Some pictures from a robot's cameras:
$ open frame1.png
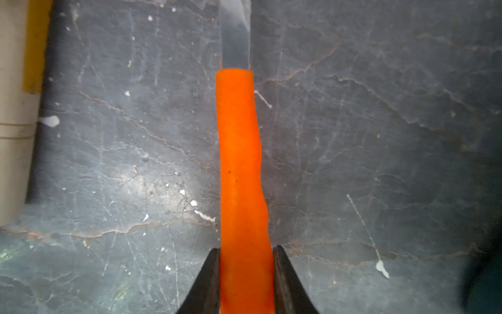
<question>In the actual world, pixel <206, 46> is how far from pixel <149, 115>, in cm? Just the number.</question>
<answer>4.6</answer>
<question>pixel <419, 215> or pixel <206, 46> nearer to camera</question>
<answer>pixel <206, 46></answer>
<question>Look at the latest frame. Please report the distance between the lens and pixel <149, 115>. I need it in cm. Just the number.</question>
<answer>9.7</answer>
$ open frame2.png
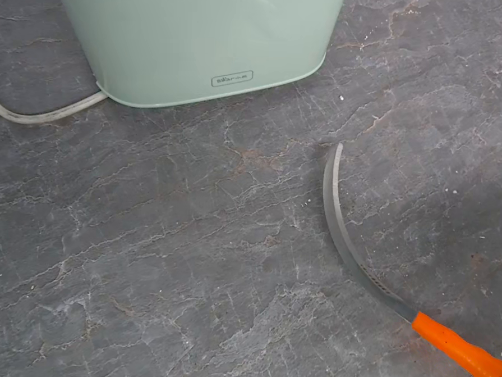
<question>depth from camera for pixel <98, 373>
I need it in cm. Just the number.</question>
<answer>30.9</answer>
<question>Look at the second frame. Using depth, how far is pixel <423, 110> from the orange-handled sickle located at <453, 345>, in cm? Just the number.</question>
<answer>24.0</answer>
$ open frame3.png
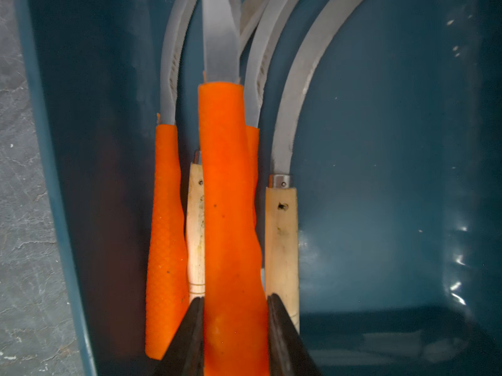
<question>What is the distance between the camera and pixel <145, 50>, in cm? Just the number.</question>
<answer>14.0</answer>
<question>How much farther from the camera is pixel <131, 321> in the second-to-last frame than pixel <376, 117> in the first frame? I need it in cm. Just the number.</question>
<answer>21.9</answer>
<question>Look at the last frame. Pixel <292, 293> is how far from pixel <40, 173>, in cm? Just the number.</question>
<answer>22.2</answer>
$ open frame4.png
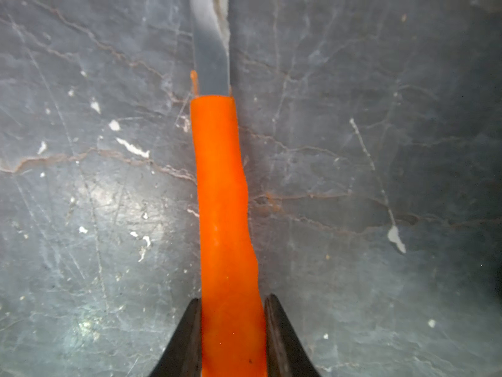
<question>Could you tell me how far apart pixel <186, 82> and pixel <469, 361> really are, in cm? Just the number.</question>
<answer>20.4</answer>
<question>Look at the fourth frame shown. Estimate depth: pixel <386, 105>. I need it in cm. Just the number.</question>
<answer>9.1</answer>
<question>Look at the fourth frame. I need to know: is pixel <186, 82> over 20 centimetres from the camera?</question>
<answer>No.</answer>
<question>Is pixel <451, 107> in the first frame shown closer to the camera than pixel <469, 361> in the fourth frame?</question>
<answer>Yes.</answer>
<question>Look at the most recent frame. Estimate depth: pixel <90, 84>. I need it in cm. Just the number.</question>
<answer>7.4</answer>
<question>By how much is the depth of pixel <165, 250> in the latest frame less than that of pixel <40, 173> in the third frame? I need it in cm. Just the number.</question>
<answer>7.5</answer>
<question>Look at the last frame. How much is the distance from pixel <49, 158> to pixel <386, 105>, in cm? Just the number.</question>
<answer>13.7</answer>
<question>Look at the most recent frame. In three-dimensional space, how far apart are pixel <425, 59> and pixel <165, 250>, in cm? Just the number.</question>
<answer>13.0</answer>
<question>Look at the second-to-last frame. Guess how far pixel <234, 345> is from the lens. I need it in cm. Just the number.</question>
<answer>7.3</answer>
